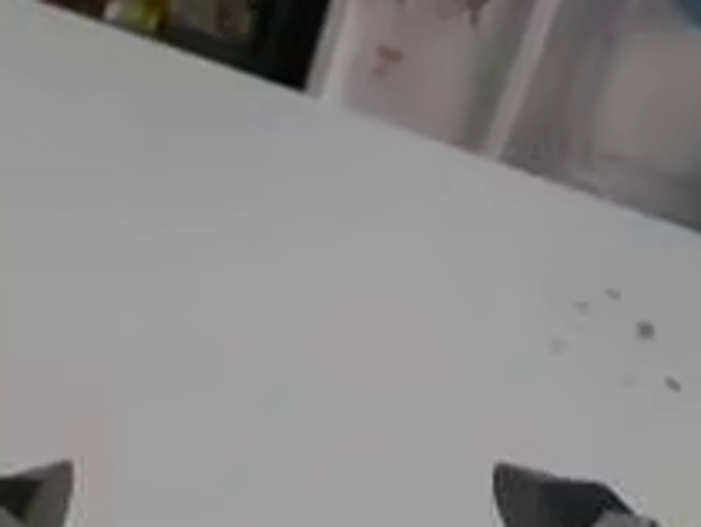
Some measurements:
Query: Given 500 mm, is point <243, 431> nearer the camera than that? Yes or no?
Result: Yes.
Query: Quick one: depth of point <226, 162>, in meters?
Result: The depth is 0.527 m.
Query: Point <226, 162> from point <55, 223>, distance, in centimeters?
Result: Roughly 12.2 cm in a straight line.
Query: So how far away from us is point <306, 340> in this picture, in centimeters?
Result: Point <306, 340> sits about 40.5 cm away.
